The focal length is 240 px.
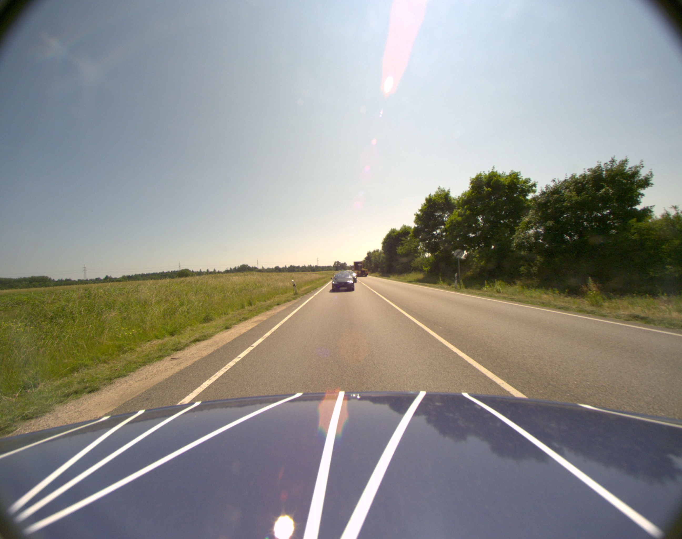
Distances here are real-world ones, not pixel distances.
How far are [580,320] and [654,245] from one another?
7004 mm

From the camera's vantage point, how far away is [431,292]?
50.2 ft

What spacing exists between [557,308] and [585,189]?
896cm

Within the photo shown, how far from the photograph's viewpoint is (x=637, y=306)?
8.25 m

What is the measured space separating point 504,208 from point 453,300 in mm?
17526

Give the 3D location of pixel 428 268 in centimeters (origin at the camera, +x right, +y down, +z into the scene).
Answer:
(1124, -42, 3121)

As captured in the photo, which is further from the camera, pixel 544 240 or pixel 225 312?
pixel 544 240

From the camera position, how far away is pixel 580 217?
42.0 ft

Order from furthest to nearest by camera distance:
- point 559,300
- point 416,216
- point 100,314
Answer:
point 416,216, point 559,300, point 100,314

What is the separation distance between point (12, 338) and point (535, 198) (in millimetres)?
22048

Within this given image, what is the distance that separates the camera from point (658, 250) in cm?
953

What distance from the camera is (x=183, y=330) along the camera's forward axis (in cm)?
762

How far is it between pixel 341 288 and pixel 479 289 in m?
9.64

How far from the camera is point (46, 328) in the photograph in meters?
6.42

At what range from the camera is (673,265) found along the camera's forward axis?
8872mm

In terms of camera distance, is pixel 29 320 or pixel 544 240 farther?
pixel 544 240

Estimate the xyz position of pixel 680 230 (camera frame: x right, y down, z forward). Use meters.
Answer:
(12.92, -1.60, 9.15)

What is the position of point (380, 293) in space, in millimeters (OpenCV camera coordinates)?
(2523, 1401, 15859)

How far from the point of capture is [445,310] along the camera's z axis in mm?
9097

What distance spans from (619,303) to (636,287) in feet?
8.49

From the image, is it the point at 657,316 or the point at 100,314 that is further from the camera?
the point at 100,314

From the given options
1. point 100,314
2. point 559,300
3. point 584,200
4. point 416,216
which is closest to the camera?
point 100,314

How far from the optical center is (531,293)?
1278 cm
